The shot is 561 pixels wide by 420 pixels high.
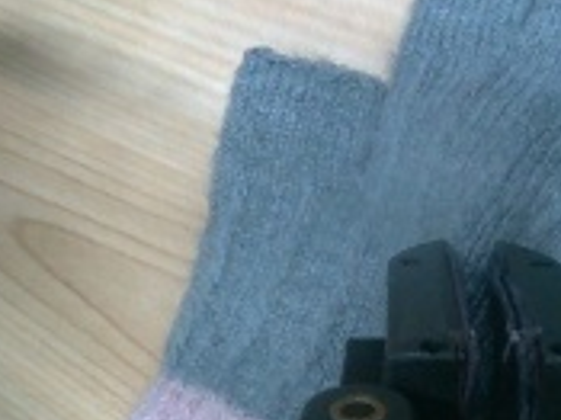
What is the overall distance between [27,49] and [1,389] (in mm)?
90

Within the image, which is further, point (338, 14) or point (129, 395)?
point (338, 14)

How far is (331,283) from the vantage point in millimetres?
108

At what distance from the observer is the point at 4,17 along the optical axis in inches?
8.09

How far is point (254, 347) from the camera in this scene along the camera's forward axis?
0.11 meters

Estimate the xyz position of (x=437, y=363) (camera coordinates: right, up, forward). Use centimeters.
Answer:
(1.6, -1.6, 7.1)

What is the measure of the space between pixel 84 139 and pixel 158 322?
53mm

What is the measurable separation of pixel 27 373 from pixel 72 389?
1.2cm

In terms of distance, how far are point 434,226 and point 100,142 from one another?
0.334 ft

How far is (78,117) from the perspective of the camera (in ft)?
0.60

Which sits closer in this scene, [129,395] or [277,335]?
[277,335]

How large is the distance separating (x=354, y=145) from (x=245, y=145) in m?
0.02

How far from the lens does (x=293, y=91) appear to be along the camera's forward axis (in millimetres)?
125

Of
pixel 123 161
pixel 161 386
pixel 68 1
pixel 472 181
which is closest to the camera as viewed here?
pixel 472 181

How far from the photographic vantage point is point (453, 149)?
0.11 meters

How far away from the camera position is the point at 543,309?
7.6 centimetres

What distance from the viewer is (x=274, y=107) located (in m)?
0.12

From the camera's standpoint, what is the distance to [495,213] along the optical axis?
99 mm

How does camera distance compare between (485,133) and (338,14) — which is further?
(338,14)

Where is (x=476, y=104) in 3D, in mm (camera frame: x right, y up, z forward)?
(32, 17, 110)

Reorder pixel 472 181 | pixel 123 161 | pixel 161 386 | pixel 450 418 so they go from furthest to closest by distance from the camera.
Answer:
pixel 123 161 → pixel 161 386 → pixel 472 181 → pixel 450 418

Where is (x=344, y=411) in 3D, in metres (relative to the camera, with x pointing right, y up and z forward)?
(0.007, -0.021, 0.071)

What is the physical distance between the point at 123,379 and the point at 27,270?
37 millimetres
